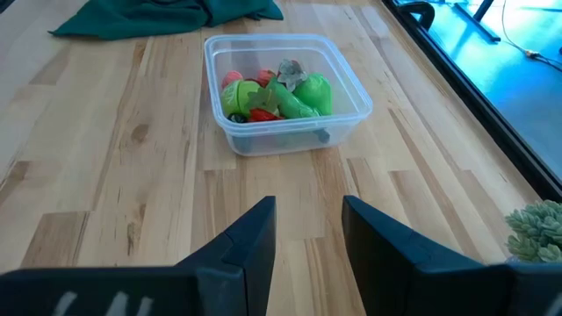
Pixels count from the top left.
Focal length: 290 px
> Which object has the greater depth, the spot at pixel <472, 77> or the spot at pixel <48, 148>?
the spot at pixel <472, 77>
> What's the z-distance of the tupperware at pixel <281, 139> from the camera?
about 31.2 centimeters
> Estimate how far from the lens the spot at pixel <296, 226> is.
about 27.8 centimeters
